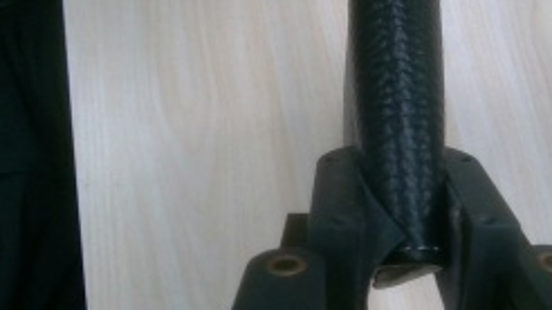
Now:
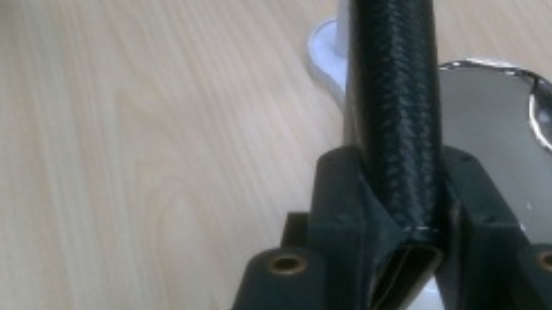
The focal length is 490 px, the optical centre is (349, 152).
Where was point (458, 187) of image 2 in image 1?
on the gripper
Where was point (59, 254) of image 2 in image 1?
hidden
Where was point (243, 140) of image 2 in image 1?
out of view
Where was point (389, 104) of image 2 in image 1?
moved
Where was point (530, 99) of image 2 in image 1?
out of view
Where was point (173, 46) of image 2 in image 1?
out of view
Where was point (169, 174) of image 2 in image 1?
out of view
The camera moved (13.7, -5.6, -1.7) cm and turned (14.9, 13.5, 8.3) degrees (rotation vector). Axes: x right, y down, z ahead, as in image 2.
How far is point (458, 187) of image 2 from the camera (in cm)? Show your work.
Same point in image 1: it moves with the camera, so can't triangulate
Depth by eye ≈ 9.2 cm
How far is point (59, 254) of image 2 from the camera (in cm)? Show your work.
Same point in image 1: hidden, so can't triangulate
Depth by eye ≈ 27.6 cm
